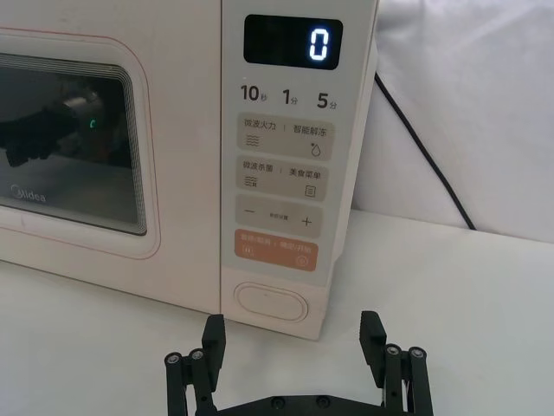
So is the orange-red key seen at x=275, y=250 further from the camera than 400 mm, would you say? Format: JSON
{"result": false}
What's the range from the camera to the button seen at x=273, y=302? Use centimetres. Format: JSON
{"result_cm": 25.1}
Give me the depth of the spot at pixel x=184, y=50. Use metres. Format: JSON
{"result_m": 0.193}
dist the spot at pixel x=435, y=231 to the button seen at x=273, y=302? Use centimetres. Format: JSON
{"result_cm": 31.1}
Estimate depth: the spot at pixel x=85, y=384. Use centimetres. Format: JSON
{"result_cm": 22.7}
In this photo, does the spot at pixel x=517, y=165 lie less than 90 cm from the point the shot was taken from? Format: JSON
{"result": true}
